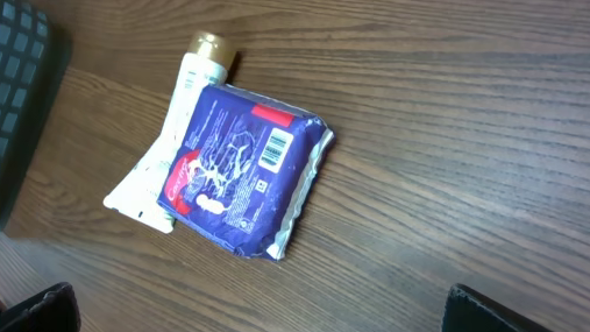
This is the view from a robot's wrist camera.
Moving left or right — which one takes the gripper away from the purple packet? right
Is it true that advancing the gripper 380 mm would make its fingertips undershoot the white barcode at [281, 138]? nope
Quick check: is the end effector to the left of the white barcode? yep
